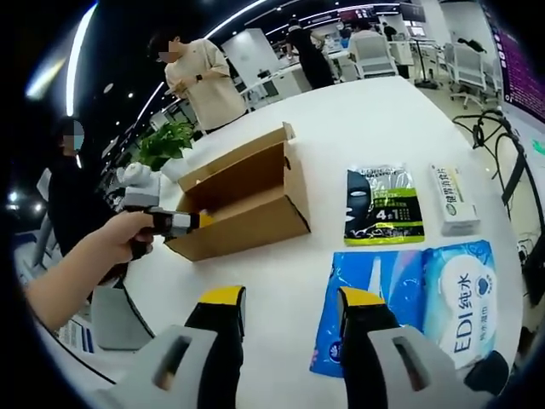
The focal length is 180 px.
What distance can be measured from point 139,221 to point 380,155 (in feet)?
1.457

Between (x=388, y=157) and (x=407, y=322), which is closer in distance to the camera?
(x=407, y=322)

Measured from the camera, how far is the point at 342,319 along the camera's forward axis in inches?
3.20

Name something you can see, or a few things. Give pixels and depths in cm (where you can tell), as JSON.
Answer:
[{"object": "green-and-black packet", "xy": [383, 204], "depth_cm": 24.6}, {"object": "blue soft pack", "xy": [416, 298], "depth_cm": 11.4}, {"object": "small white carton", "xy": [452, 198]}]

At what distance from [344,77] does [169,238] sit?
3149 millimetres

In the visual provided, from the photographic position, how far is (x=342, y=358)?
6.2cm

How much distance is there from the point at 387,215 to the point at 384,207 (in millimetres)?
15

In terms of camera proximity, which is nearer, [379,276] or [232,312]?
[232,312]

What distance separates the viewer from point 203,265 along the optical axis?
343mm

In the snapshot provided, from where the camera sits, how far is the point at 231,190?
41.0 centimetres

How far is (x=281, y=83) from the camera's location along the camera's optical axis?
2561 millimetres

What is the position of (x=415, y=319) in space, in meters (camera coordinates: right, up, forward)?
(0.111, -0.097, 0.103)

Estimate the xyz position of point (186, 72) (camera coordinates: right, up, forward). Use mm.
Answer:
(-673, 912, 787)

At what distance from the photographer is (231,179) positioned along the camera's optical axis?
38.6cm

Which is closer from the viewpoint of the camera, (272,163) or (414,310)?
(414,310)

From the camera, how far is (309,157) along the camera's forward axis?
1.352 ft

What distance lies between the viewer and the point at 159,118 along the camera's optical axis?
13.948 feet

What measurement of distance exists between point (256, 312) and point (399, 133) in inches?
18.15
